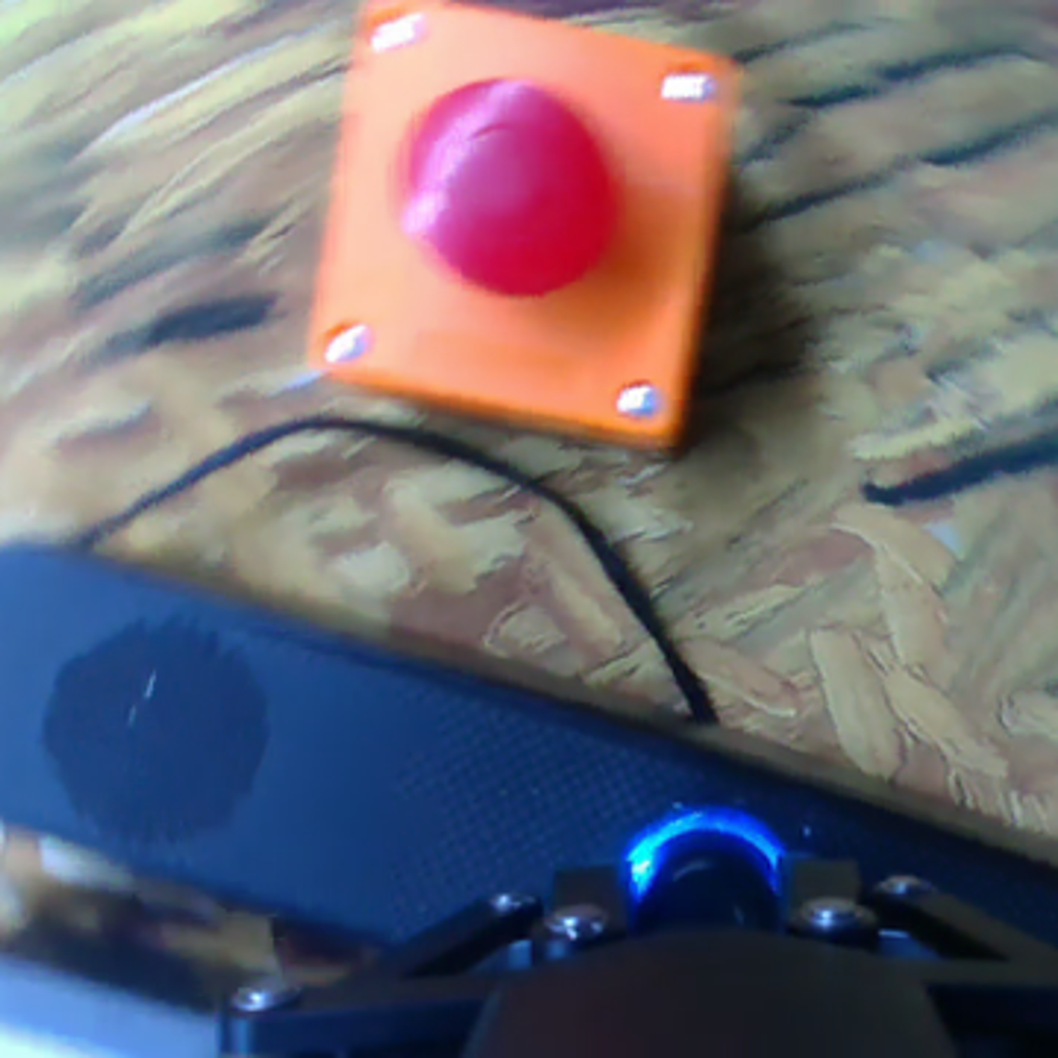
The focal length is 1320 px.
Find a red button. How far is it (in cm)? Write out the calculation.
Position in the image: (506, 189)
Edge pixels: (424, 118), (597, 259)
Size in the image = sqrt((597 - 424)**2 + (259 - 118)**2) = 223 px
Real size ~ 4.0 cm
Depth = focal length * real size / size in the image = 1320 * 4.0 / 223 = 23.7 cm
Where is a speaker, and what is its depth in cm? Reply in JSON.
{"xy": [318, 774], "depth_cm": 26.7}
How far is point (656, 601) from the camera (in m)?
0.323
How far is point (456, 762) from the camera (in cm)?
26.7
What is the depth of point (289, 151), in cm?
32.4
